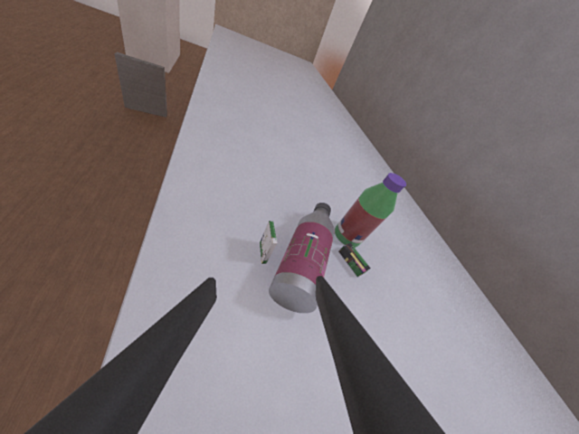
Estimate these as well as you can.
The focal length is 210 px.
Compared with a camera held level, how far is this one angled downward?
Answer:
Approx. 43 degrees.
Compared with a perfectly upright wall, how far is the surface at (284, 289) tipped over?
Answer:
Approx. 0 degrees.
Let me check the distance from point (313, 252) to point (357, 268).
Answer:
Approx. 4 inches.
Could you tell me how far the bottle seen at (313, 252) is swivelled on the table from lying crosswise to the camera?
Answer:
Approx. 70 degrees.
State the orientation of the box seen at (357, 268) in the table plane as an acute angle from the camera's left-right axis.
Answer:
Approx. 58 degrees.
